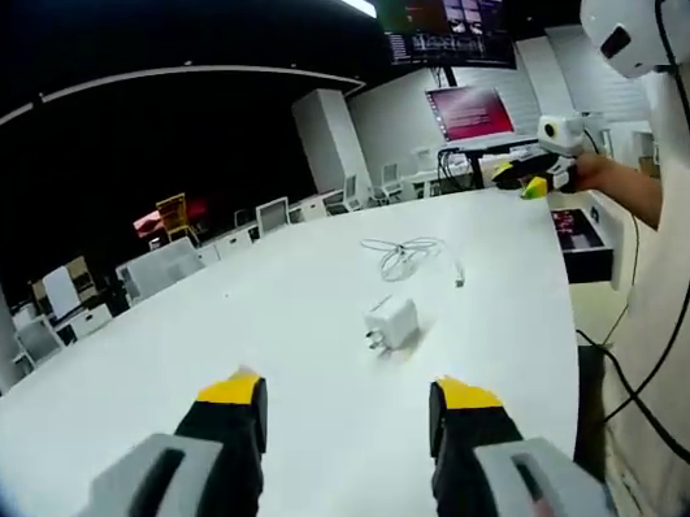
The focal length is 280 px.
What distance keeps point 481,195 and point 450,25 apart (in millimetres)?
658

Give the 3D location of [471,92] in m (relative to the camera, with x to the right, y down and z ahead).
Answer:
(0.492, -0.638, 0.840)

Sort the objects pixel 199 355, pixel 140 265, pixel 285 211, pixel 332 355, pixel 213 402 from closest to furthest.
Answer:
pixel 213 402 < pixel 332 355 < pixel 199 355 < pixel 140 265 < pixel 285 211

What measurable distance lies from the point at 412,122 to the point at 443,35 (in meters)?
3.958

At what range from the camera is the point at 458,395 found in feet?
0.297

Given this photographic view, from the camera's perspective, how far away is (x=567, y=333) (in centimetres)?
16.3

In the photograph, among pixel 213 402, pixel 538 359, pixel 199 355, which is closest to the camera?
pixel 213 402

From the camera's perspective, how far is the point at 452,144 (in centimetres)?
81.7

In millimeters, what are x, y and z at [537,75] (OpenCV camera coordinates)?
(3102, -2883, 2825)

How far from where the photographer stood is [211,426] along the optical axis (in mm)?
67

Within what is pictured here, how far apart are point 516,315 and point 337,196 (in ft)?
11.102

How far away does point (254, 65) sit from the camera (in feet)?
8.242

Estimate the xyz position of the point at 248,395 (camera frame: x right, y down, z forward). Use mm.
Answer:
(-36, 52, 90)

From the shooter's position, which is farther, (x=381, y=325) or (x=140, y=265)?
(x=140, y=265)

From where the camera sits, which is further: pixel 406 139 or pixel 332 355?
pixel 406 139

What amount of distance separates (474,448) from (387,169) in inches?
173.12

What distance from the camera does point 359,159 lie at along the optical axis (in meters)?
4.299

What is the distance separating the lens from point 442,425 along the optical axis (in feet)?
0.257

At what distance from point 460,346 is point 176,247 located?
1.623 m

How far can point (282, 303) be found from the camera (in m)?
0.442

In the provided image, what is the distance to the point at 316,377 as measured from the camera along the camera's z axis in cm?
24.0

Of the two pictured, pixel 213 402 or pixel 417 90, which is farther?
pixel 417 90

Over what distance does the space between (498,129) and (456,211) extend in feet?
1.730
